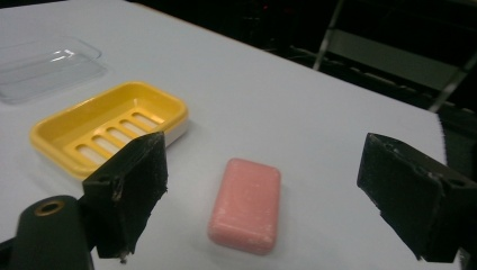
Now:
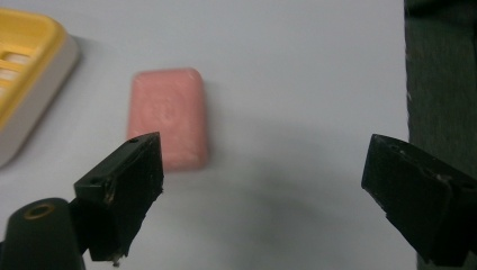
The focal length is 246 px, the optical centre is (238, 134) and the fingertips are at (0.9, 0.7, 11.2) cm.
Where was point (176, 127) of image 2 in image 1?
[258, 211]
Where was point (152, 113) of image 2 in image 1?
[240, 194]
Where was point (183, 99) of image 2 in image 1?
[267, 190]
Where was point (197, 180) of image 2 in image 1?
[257, 265]
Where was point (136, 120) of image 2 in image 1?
[225, 197]
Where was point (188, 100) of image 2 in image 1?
[271, 192]
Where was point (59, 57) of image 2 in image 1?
[177, 129]
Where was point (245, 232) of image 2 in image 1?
out of view
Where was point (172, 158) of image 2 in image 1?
[251, 235]
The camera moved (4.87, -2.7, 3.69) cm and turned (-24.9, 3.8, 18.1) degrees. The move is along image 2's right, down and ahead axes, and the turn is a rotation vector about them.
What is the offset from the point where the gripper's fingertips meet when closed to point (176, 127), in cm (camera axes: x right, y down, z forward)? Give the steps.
Same point in image 1: (258, 211)
Lens distortion: small
Corrected for the turn = (258, 211) rotated by (24.9, -3.8, -18.1) degrees = (247, 96)
Parallax in x = 247 - 176 = 71 px
Pixels from centre = 247 - 238 = 9 px
Depth = (focal length × move right - pixels from centre × move ahead) / parallax = (246 × 4.87 - 9 × 3.69) / 71 = (1198.02 - 33.21) / 71 = 1164.81 / 71 = 16.4 cm
Right of the camera = (x - centre x) × depth / focal length = (176 - 238) × 16.4 / 246 = -4.1 cm
Down from the camera = (y - centre y) × depth / focal length = (127 - 134) × 16.4 / 246 = -0.5 cm
Offset = (right, down, depth) - fingertips = (-4.1, -0.5, 16.4) - (0.9, 0.7, 11.2) = (-5.0, -1.2, 5.2) cm
Would closing now pinch that exact spot? no
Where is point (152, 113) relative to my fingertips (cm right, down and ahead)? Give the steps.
Same point in image 1: (240, 194)
Lens distortion: small
Corrected for the turn = (240, 194) rotated by (24.9, -3.8, -18.1) degrees = (225, 86)
Parallax in x = 225 - 152 = 73 px
Pixels from centre = 225 - 238 = -13 px
Depth = (focal length × move right - pixels from centre × move ahead) / parallax = (246 × 4.87 - (-13) × 3.69) / 73 = (1198.02 - (-47.97)) / 73 = 1245.99 / 73 = 17.1 cm
Right of the camera = (x - centre x) × depth / focal length = (152 - 238) × 17.1 / 246 = -6.0 cm
Down from the camera = (y - centre y) × depth / focal length = (113 - 134) × 17.1 / 246 = -1.5 cm
Offset = (right, down, depth) - fingertips = (-6.0, -1.5, 17.1) - (0.9, 0.7, 11.2) = (-6.9, -2.2, 5.9) cm
Would closing now pinch that exact spot? no
